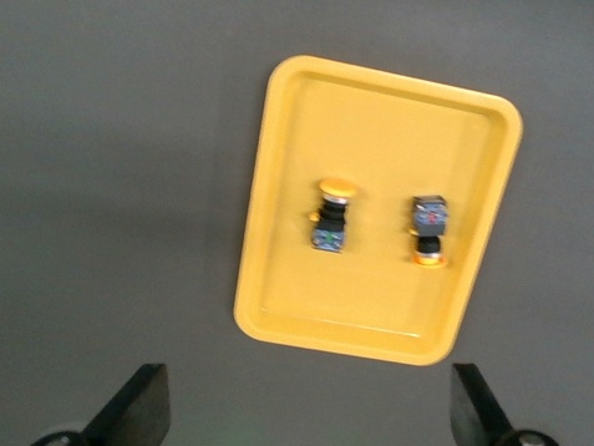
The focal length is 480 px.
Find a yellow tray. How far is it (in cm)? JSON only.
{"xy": [405, 137], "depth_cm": 53.1}
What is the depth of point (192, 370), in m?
0.629
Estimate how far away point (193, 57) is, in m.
0.502
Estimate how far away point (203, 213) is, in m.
0.559
